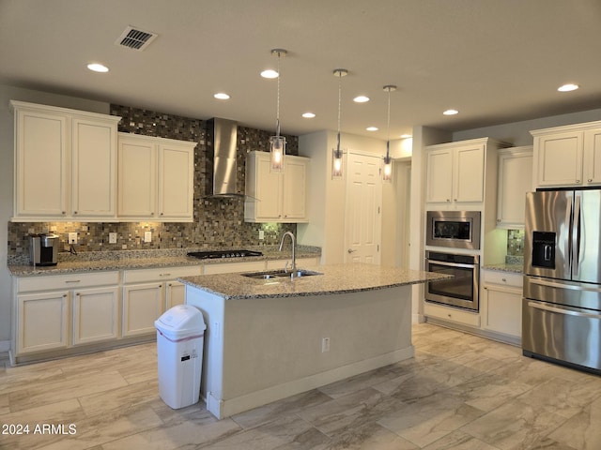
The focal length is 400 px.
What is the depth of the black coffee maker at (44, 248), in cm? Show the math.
Endpoints: (43, 233), (43, 266)
True size ≈ 32.4 cm
Size in the image = 266 - 233 = 33 px
Depth = focal length × true size / size in the image = 400 × 32.4 / 33 = 392.7 cm
